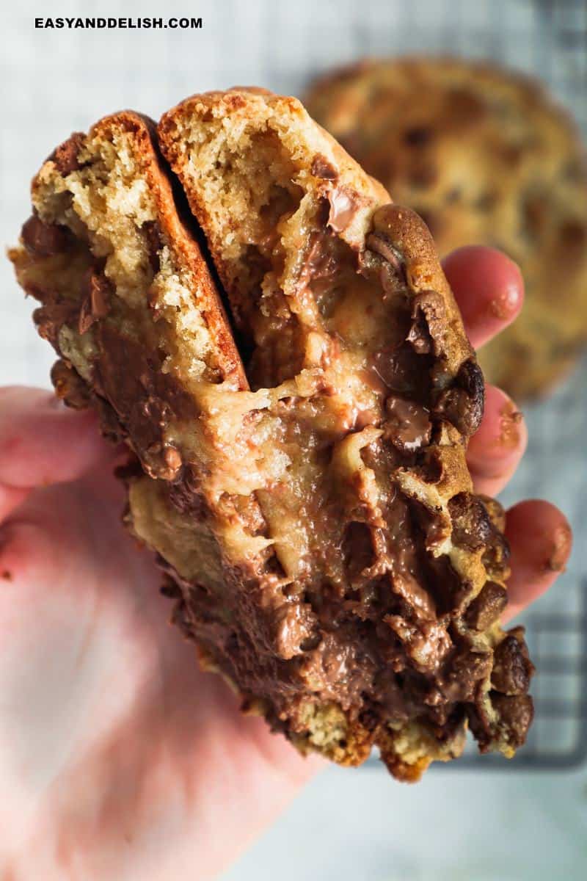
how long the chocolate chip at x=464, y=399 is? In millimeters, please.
10
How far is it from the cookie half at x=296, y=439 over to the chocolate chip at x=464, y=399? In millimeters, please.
25
